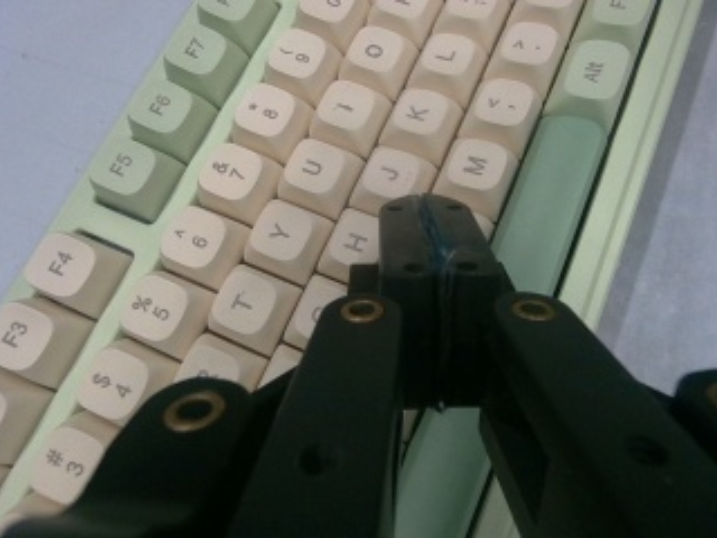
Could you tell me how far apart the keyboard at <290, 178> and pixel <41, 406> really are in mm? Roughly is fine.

80

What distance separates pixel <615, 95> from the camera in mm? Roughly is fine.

116

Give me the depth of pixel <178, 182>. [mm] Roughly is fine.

134

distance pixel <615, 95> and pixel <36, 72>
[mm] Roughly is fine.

215

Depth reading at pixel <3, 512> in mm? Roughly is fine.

112

